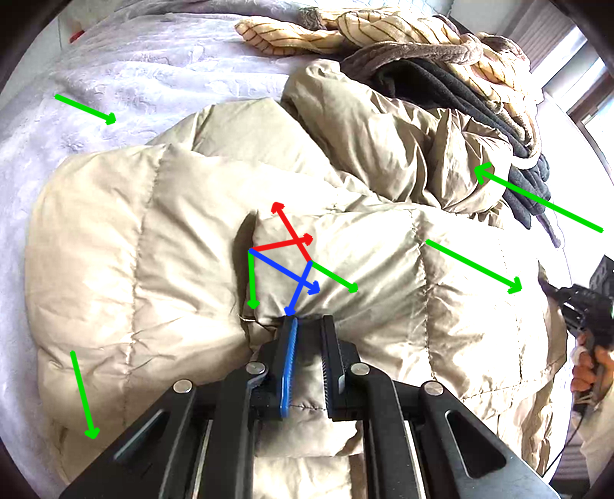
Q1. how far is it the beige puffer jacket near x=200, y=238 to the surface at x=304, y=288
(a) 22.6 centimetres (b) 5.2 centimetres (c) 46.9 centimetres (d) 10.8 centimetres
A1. (b) 5.2 centimetres

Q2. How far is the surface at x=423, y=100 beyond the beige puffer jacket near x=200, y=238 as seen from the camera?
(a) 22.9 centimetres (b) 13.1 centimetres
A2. (b) 13.1 centimetres

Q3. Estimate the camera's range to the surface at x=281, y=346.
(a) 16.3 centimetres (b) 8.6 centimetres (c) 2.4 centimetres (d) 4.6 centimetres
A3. (b) 8.6 centimetres

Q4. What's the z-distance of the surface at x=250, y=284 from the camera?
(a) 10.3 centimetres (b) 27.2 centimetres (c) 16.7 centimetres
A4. (a) 10.3 centimetres

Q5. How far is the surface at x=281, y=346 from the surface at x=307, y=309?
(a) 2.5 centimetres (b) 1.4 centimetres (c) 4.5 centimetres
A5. (a) 2.5 centimetres

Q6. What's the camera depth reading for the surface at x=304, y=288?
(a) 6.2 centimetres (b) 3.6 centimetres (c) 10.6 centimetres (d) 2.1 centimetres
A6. (c) 10.6 centimetres

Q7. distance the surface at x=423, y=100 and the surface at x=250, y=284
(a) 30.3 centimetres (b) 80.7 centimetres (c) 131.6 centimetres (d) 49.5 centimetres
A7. (a) 30.3 centimetres

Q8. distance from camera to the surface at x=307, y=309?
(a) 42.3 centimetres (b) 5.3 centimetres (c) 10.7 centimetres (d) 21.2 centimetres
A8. (c) 10.7 centimetres

